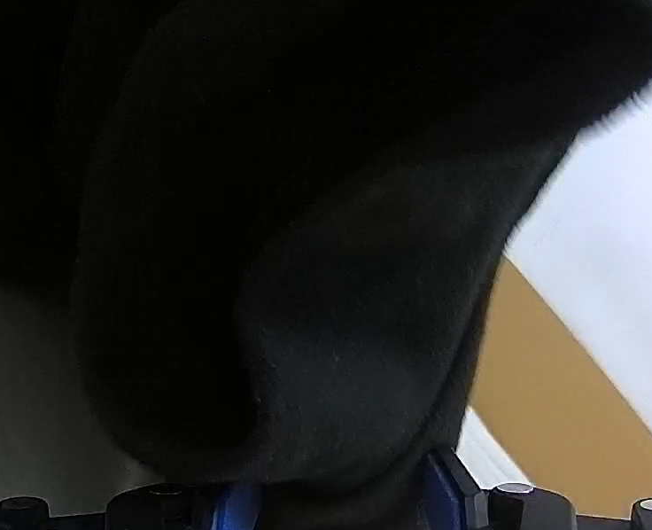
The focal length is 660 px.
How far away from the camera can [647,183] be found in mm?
1047

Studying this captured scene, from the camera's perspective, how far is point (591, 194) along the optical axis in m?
1.074

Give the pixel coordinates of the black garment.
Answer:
[264, 75]

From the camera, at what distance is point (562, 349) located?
0.985 meters

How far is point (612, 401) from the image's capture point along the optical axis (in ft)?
3.061

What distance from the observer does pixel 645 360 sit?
0.943m

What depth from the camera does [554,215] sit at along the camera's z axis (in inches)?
42.55

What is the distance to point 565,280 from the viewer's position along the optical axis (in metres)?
1.034
